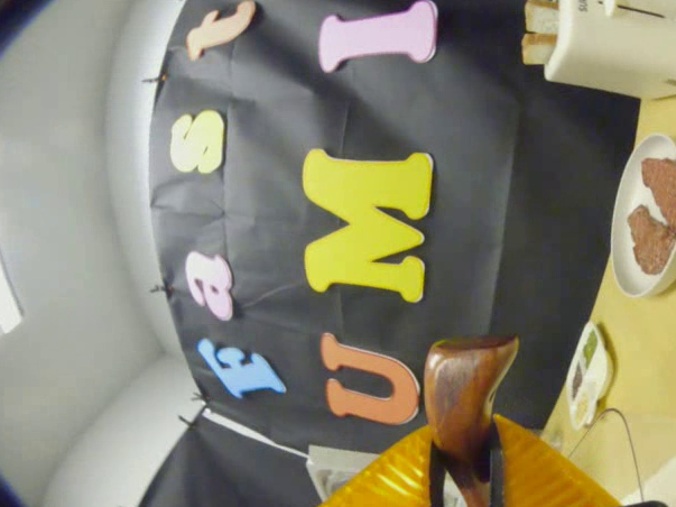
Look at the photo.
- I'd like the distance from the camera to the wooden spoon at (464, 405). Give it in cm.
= 10.4
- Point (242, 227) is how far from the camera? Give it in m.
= 0.993
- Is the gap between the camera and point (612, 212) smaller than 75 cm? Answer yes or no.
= yes
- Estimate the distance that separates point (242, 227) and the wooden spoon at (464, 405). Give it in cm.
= 95.3
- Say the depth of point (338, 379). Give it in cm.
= 100.1
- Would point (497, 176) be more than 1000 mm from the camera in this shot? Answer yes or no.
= no
